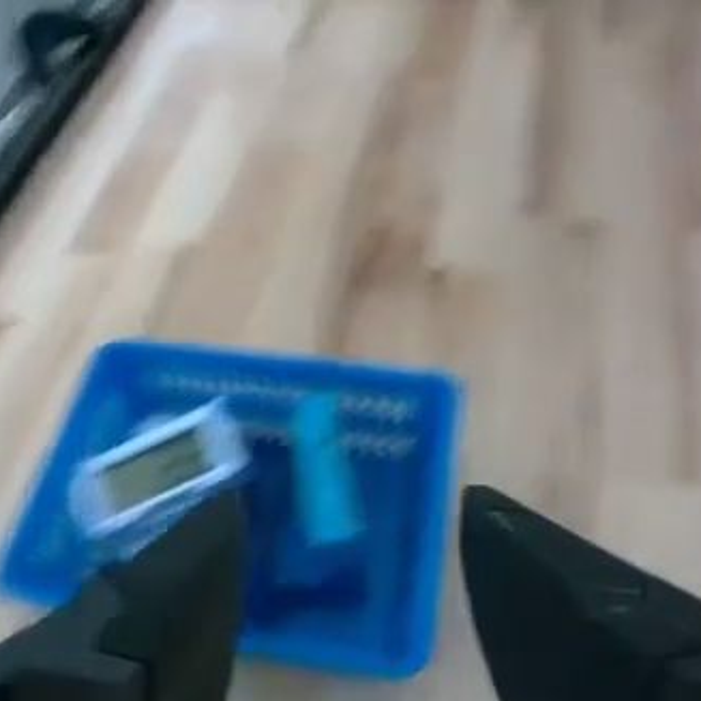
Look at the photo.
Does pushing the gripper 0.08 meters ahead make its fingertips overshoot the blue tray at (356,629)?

No

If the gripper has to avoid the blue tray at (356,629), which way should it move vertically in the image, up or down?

Up

